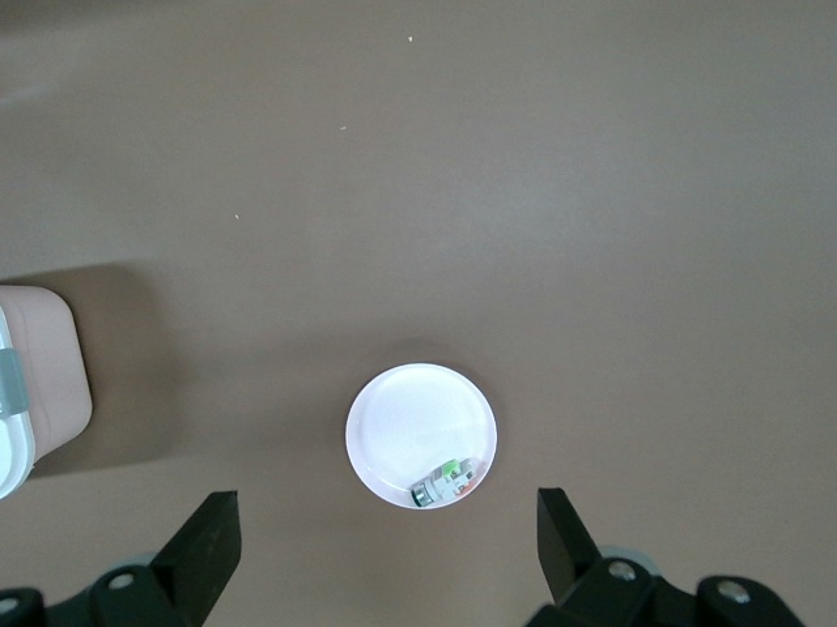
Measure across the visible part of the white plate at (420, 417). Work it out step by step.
Actual size ≈ 18.3 cm
Edge pixels: (349, 457), (490, 407)
Size in the image = sqrt((490 - 349)^2 + (457 - 407)^2) = 150 px
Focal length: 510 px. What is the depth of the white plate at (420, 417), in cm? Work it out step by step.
Depth = focal length * actual size / size in the image = 510 * 18.3 / 150 = 62.2 cm
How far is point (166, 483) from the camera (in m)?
0.651
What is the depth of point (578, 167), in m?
0.593
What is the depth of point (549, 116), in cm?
58.8
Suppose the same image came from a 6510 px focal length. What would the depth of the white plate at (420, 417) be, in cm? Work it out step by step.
Depth = focal length * actual size / size in the image = 6510 * 18.3 / 150 = 794.2 cm
